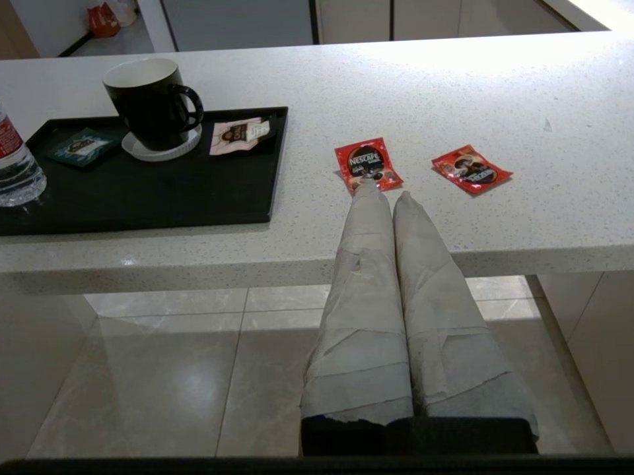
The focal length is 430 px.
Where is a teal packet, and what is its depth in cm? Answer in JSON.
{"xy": [90, 144], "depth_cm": 58.0}
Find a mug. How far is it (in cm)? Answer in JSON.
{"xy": [142, 83], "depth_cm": 51.2}
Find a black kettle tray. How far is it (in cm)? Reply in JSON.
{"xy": [125, 193], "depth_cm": 50.8}
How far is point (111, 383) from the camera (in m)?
1.264
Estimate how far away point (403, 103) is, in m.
0.659
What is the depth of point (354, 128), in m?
0.606
